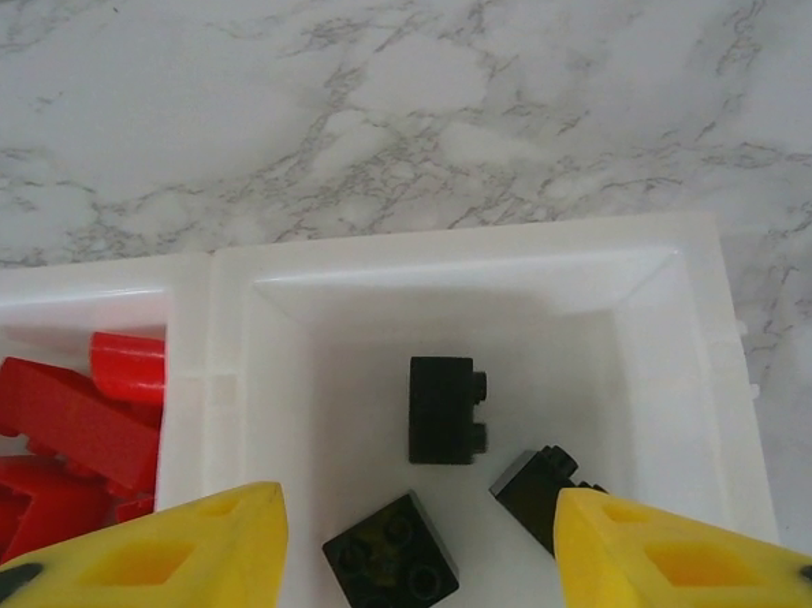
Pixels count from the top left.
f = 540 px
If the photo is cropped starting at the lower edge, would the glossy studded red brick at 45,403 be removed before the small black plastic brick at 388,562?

no

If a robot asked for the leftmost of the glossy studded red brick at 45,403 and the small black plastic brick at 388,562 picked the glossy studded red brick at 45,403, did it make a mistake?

no

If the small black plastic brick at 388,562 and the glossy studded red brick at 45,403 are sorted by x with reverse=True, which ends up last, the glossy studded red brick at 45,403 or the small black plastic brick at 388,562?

the glossy studded red brick

